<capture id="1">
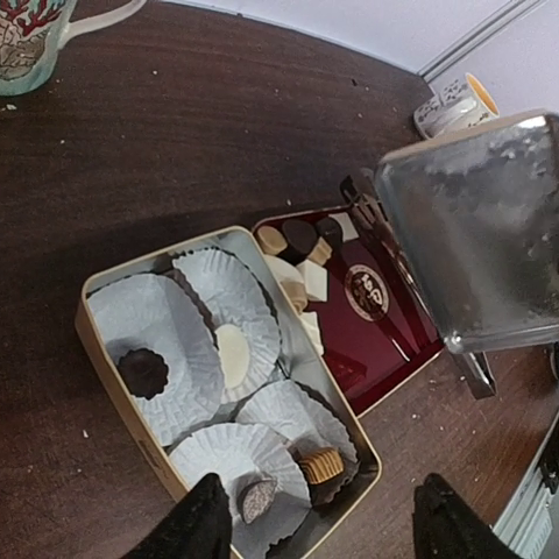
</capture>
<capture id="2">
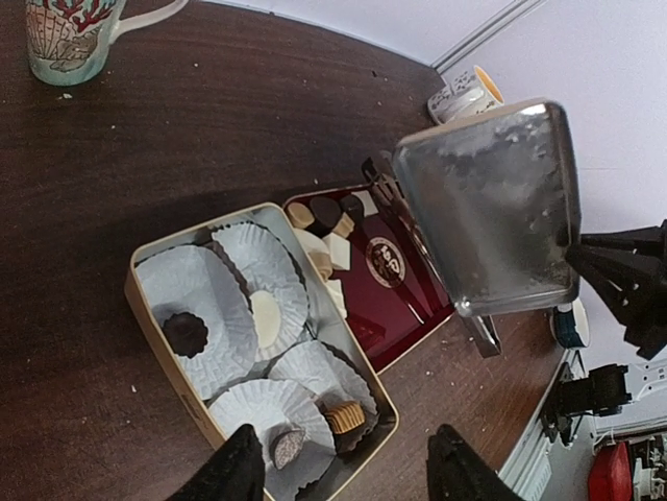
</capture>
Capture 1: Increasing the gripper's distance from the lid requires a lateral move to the left.
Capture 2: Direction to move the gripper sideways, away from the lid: left.
